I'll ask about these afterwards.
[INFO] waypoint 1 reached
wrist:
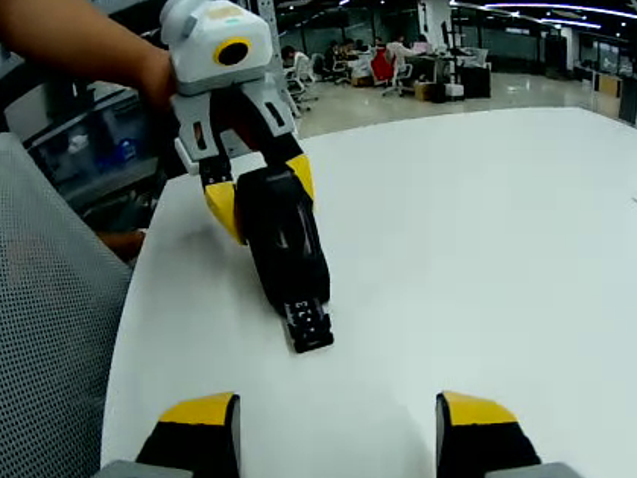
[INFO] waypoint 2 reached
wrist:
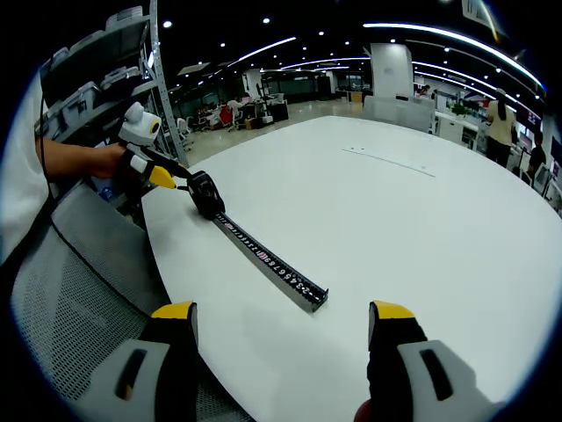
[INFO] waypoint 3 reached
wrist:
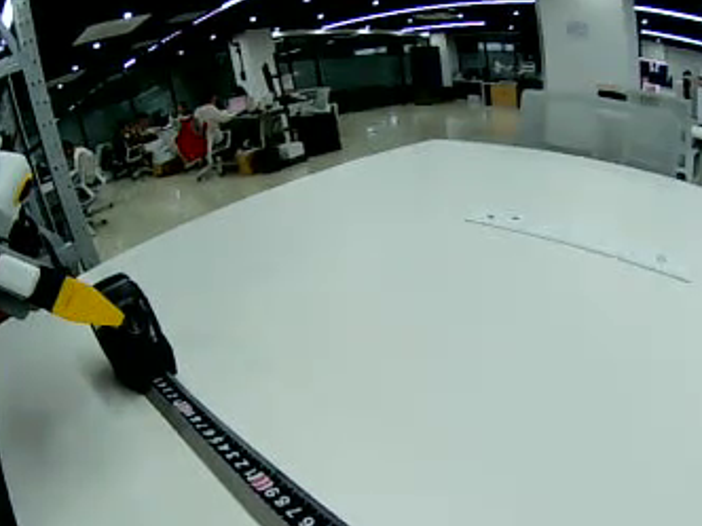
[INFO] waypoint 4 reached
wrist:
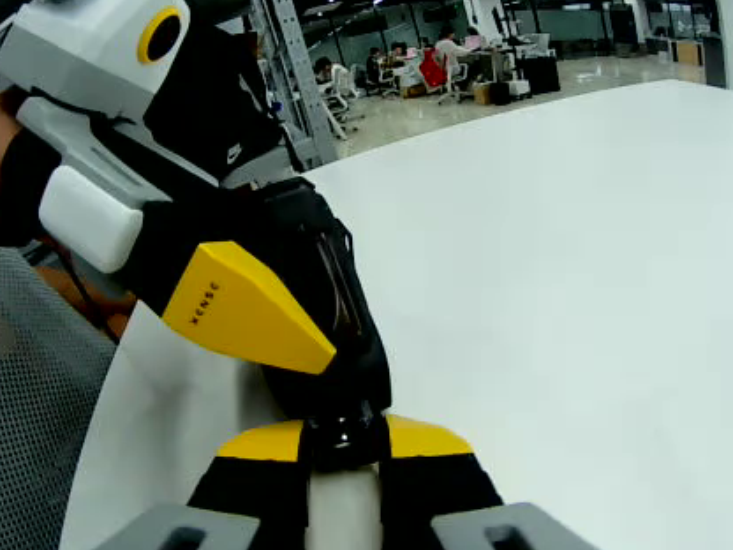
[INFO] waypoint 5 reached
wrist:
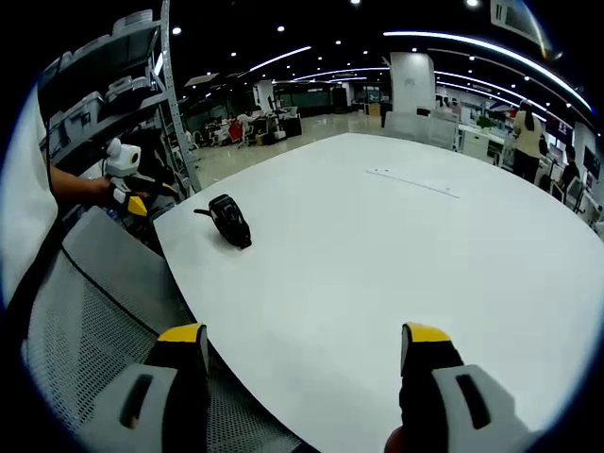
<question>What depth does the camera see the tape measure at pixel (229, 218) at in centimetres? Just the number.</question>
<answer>34.2</answer>
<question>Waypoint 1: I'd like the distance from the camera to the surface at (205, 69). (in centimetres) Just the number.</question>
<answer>20.2</answer>
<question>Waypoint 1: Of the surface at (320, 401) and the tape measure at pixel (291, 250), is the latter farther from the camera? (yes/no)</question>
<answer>yes</answer>
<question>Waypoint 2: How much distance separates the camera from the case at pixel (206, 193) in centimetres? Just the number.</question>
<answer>32.5</answer>
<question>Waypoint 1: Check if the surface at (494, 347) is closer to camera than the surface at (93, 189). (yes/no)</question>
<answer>yes</answer>
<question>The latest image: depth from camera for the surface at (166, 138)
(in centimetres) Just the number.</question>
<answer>110.3</answer>
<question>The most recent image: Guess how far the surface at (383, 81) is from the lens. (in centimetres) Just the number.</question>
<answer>461.3</answer>
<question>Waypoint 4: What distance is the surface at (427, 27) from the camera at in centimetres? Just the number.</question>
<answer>520.9</answer>
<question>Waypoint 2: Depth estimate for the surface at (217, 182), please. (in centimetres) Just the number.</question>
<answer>48.3</answer>
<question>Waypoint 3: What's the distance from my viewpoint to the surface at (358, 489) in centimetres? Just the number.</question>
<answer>21.7</answer>
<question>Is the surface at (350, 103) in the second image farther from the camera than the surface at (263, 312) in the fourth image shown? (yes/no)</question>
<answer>yes</answer>
